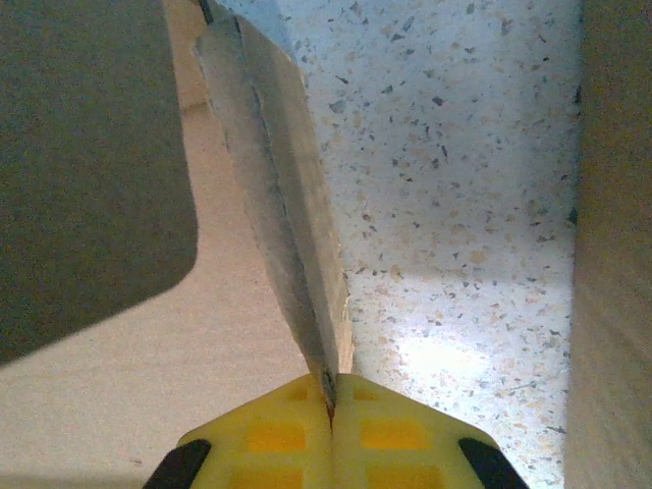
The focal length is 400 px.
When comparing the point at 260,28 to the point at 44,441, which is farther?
the point at 44,441

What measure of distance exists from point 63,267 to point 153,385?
58mm

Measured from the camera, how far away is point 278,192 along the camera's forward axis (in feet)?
0.230

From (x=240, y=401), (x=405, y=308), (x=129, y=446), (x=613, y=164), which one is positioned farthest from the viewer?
(x=129, y=446)

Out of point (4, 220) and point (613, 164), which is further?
point (4, 220)

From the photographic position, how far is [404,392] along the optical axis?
0.438 ft

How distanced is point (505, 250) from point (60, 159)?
149 mm

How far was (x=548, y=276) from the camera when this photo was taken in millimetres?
113

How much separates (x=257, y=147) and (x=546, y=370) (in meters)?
0.109

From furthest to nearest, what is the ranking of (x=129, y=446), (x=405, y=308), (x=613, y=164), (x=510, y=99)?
(x=129, y=446), (x=405, y=308), (x=510, y=99), (x=613, y=164)

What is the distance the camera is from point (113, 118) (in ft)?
0.419

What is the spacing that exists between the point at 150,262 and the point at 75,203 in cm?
3.5

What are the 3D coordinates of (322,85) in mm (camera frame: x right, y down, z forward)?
(-1, -46, 112)

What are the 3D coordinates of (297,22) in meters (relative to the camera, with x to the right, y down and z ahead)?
(-0.008, -0.062, 0.109)

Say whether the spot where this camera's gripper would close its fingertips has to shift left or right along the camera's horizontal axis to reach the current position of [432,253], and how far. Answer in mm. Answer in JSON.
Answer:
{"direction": "right", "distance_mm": 30}

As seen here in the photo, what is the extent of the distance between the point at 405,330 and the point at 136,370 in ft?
0.357

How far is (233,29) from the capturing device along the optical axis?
0.063 meters

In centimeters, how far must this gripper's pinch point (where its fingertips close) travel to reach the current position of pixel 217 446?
3.6

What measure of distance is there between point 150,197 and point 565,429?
15.4 centimetres

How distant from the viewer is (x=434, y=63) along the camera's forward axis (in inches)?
4.12

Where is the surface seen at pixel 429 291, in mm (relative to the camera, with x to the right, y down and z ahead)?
(31, 13, 122)

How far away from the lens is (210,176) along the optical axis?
0.126 meters

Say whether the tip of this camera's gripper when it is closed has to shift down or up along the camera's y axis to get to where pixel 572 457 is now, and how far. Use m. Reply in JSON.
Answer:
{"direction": "down", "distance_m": 0.029}

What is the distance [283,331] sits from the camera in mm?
136

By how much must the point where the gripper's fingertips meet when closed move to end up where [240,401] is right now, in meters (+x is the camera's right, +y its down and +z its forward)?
(-0.034, 0.024, 0.058)

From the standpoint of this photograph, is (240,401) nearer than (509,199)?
No

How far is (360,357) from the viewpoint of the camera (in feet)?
0.437
